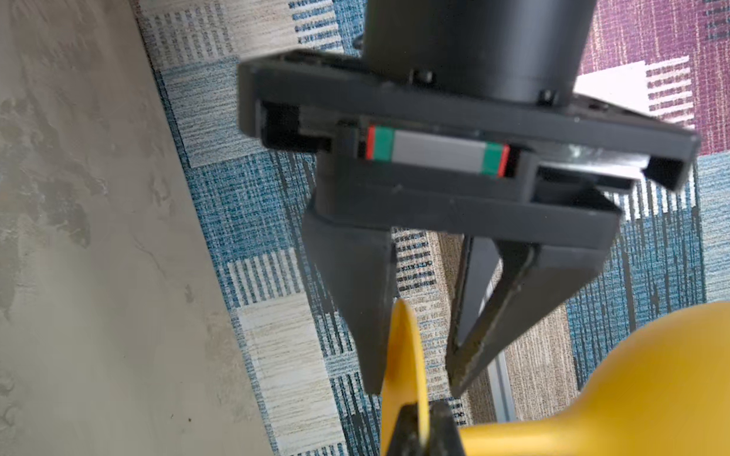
Operator: What's the distance from my viewpoint to pixel [98, 343]?
[A] 40.8 centimetres [B] 66.1 centimetres [C] 107.0 centimetres
Robot: A
Operator: How much is the distance from pixel [726, 75] to pixel [98, 343]?
[A] 80.0 centimetres [B] 132.1 centimetres [C] 48.5 centimetres
Robot: A
Operator: From the camera, how far is pixel [726, 75]?
[A] 47.4 centimetres [B] 23.2 centimetres [C] 11.3 centimetres
Robot: A
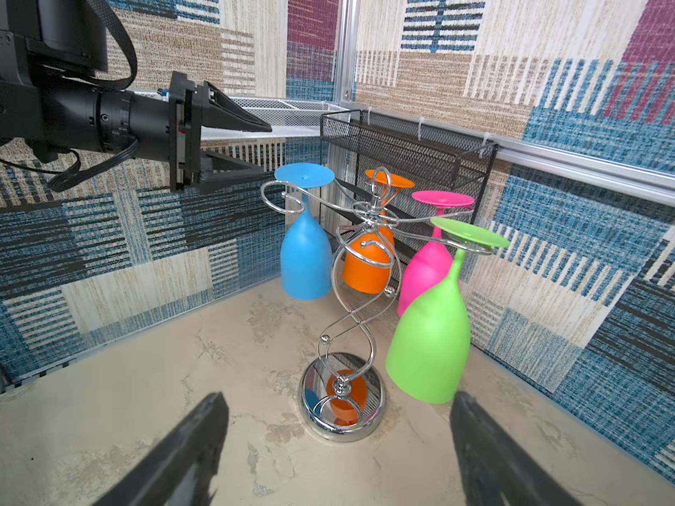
Operator: What's the distance from my viewpoint to pixel [311, 452]?
[A] 12.2 centimetres [B] 18.3 centimetres [C] 27.6 centimetres [D] 41.6 centimetres
Robot: D
Operator: How much is the distance from pixel [154, 364] to pixel [311, 452]?
[A] 31.4 centimetres [B] 16.8 centimetres
Robot: A
Operator: From the camera, how far is pixel [646, 454]?
[A] 46.9 centimetres [B] 25.1 centimetres [C] 87.4 centimetres
Robot: A
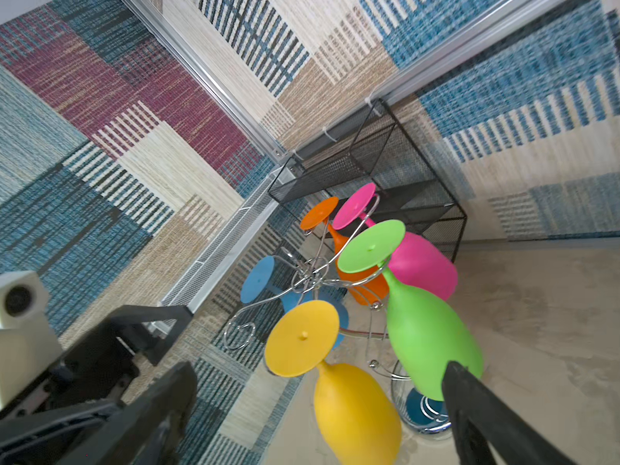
Operator: What's the distance from my viewpoint to pixel [139, 265]?
[A] 59.4 centimetres [B] 29.8 centimetres
Robot: A
Operator: How much is the distance from pixel [59, 295] to pixel [555, 92]?
[A] 47.9 centimetres [B] 87.9 centimetres
Robot: B
Operator: From the camera, how far is pixel [526, 405]?
[A] 35.4 centimetres [B] 58.2 centimetres
Robot: A
